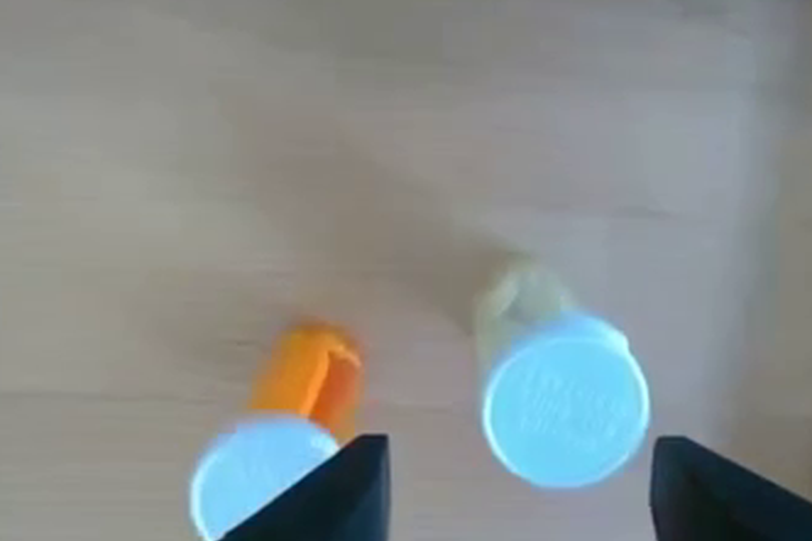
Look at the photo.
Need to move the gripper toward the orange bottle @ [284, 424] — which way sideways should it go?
Left.

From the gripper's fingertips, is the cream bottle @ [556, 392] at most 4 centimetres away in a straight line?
Yes.

